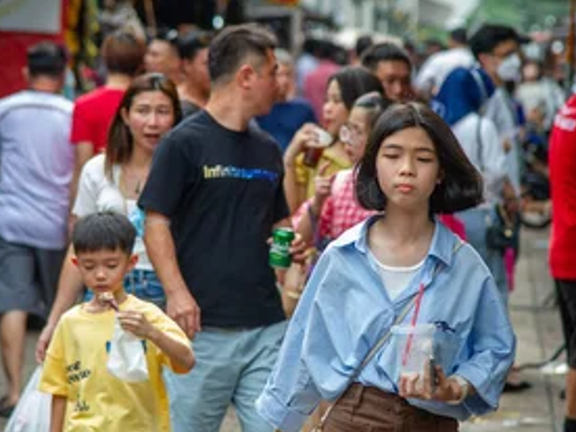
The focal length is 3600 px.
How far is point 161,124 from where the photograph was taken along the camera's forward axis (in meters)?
15.0

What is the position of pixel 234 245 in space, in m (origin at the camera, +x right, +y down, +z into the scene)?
(-0.20, 0.11, 13.37)

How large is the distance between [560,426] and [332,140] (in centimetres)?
457

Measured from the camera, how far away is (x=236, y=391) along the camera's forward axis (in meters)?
13.5

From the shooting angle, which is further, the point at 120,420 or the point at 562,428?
the point at 562,428

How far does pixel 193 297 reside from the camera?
43.7ft

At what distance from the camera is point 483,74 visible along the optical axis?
70.5 feet

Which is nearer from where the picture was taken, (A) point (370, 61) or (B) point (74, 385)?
(B) point (74, 385)

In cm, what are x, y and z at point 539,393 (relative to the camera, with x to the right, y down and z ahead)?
(160, 113, 2290)

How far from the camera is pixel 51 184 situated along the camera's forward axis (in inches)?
821

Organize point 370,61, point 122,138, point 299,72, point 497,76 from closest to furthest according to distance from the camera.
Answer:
point 122,138 < point 370,61 < point 497,76 < point 299,72

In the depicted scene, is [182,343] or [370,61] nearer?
[182,343]

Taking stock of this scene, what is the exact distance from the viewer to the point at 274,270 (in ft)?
45.3

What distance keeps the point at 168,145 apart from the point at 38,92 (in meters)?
8.13

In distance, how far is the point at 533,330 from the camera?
28666mm

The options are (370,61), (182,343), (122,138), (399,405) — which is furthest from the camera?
(370,61)

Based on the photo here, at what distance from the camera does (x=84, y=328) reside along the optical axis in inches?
478

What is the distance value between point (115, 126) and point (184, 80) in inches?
127

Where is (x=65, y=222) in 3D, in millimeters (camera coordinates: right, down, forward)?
(-1297, 37, 21000)

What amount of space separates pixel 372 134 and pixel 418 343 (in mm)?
936

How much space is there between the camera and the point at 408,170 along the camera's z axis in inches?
392

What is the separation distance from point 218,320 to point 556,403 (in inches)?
354

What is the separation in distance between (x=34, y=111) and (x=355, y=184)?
425 inches
